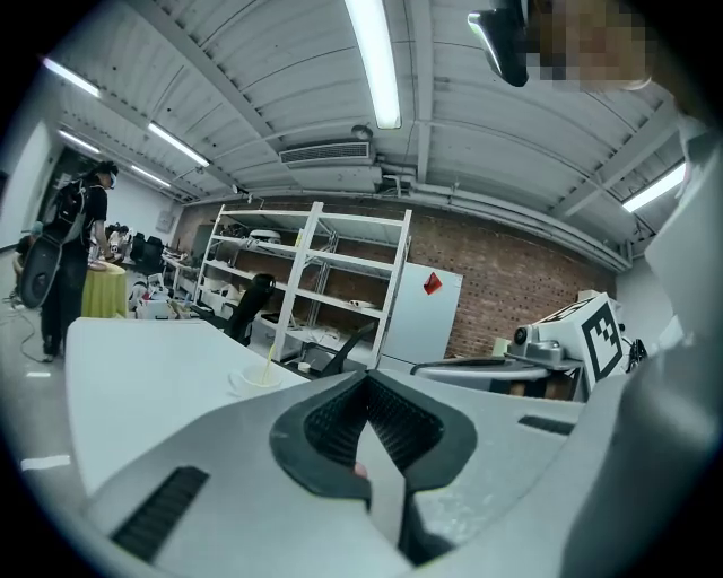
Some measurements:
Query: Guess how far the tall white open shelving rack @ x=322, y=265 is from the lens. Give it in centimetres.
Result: ~229.2 centimetres
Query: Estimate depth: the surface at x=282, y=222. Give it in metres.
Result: ~2.283 metres
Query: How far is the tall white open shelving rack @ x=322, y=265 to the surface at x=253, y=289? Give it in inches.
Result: ~42.9 inches
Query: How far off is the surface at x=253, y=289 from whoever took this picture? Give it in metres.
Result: ~1.321 metres
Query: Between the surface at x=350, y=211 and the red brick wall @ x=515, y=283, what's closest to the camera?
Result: the red brick wall @ x=515, y=283
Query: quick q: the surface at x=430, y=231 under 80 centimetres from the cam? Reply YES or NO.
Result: NO
